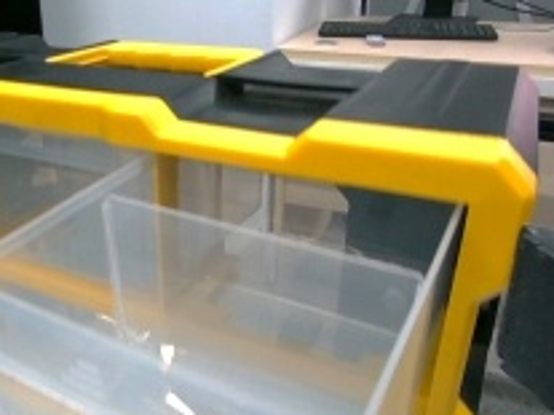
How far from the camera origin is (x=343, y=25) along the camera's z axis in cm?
163.7

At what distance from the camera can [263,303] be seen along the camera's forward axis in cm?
19.5

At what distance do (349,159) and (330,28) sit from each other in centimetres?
149.7

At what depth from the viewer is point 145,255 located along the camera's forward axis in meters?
0.207

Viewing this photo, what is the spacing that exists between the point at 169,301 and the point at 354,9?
6.520ft

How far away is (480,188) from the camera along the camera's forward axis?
7.33 inches

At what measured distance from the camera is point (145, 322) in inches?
8.74

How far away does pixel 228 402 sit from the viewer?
0.410 feet

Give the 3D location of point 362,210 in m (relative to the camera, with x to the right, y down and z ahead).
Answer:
(0.029, 0.001, 0.215)

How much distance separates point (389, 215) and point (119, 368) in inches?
4.52

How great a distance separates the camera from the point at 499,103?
9.39 inches

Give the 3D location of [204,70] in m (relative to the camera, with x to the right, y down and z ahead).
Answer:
(-0.044, -0.082, 0.349)

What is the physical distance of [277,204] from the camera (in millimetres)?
228

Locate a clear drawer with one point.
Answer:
[204, 344]

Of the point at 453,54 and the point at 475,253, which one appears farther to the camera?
the point at 453,54

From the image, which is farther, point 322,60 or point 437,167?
point 322,60

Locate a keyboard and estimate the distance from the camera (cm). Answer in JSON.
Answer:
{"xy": [405, 22], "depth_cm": 166.5}

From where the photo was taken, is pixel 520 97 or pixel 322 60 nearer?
pixel 520 97

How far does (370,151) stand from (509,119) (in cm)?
5.8
